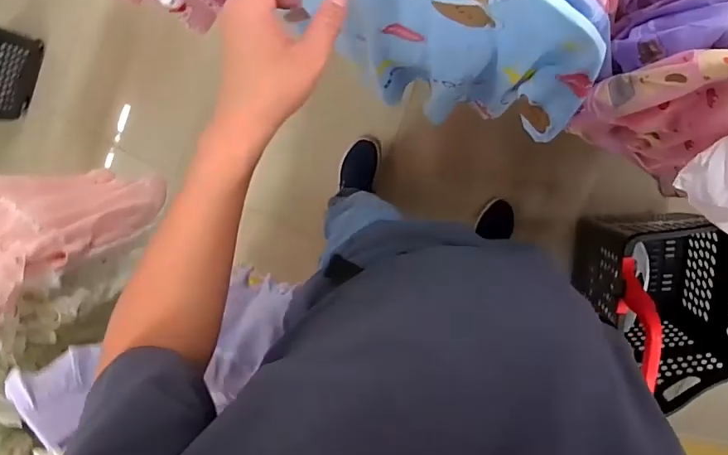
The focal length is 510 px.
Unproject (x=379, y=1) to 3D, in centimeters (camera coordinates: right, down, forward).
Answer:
(1.7, -22.8, 48.1)

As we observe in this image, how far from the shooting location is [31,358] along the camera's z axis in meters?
0.709

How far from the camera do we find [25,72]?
1.405 m

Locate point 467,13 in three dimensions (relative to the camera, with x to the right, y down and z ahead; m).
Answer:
(0.097, -0.193, 0.431)

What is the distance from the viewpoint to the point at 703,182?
451mm

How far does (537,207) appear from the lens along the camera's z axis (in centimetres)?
139.5

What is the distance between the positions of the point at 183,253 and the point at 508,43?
1.177 ft

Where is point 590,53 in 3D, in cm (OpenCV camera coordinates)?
(20.3, -14.4, 39.9)

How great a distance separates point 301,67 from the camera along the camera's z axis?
331 millimetres

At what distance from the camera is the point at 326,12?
1.109 ft

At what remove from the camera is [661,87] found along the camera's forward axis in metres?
0.439

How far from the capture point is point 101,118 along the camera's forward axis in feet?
5.043

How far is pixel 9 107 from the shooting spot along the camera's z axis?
1403 millimetres
